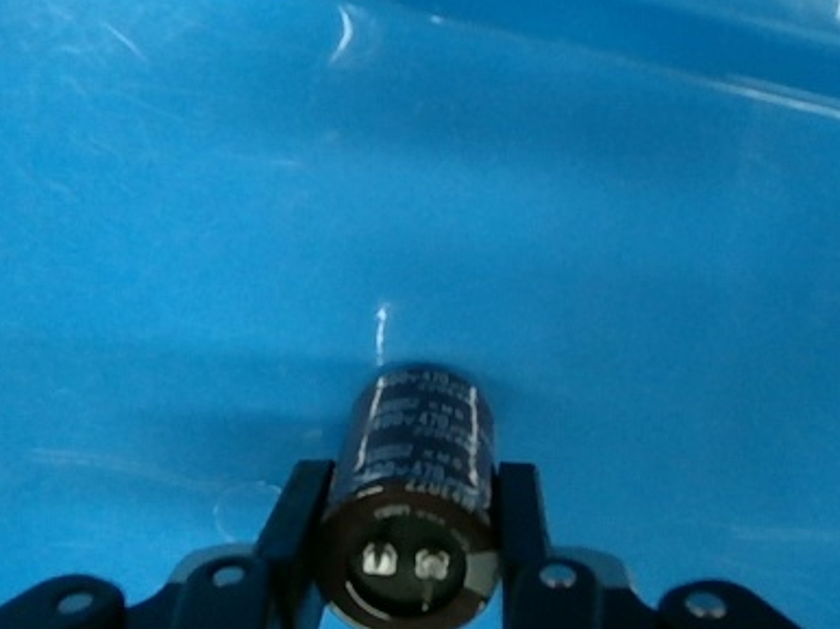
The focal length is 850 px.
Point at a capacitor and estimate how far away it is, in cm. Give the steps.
Location: (408, 551)
Opposite edges: (327, 502), (490, 502)
Span in pixels = 490 - 327 = 163 px
True span ≈ 2.6 cm
Distance = focal length * true span / span in pixels = 850 * 2.6 / 163 = 13.6 cm
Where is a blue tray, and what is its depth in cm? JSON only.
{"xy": [190, 105], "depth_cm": 15.5}
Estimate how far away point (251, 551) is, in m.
0.13
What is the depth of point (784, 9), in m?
0.13
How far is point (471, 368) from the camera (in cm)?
17.1
